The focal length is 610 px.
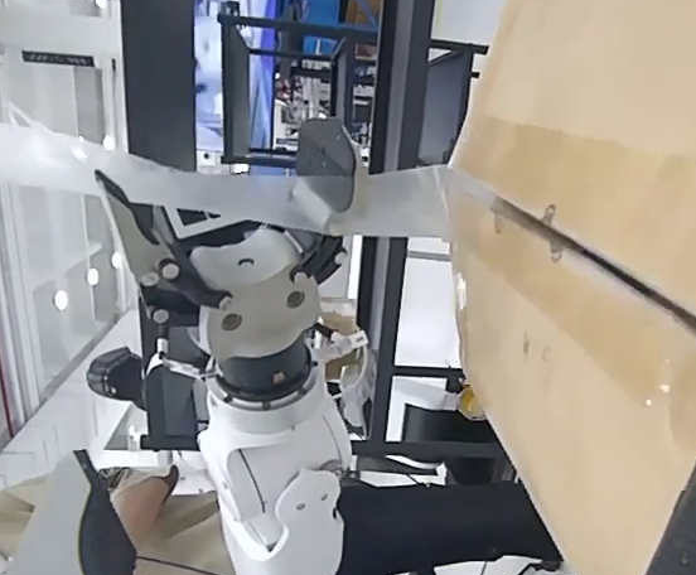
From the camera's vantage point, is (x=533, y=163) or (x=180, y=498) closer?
(x=533, y=163)

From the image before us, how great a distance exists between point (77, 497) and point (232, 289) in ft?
0.761

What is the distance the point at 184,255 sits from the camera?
1.062ft

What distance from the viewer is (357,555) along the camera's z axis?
993 mm

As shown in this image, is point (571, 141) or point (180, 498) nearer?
point (571, 141)

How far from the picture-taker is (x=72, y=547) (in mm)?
89

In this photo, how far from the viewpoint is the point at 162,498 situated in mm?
1020

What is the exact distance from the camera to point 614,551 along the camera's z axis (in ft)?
0.552

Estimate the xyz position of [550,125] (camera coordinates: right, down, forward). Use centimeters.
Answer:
(7.3, -5.8, 22.9)

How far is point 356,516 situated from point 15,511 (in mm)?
555

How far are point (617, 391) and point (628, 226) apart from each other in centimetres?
4.9

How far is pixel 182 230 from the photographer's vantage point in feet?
1.092

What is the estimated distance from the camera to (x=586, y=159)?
194 millimetres

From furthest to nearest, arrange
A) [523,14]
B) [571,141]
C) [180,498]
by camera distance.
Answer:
[180,498] → [523,14] → [571,141]

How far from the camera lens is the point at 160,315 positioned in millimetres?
327

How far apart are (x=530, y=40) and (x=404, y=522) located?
0.908m

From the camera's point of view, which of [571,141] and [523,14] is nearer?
[571,141]

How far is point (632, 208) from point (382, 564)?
0.974 meters

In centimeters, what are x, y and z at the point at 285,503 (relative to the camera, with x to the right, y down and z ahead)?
(-4.7, 15.3, 41.6)

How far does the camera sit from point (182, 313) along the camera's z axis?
330 millimetres

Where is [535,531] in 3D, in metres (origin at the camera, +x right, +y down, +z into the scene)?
(0.330, 0.451, 1.039)

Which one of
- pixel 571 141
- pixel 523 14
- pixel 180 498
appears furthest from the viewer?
pixel 180 498

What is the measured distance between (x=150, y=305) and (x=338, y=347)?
13.9 centimetres
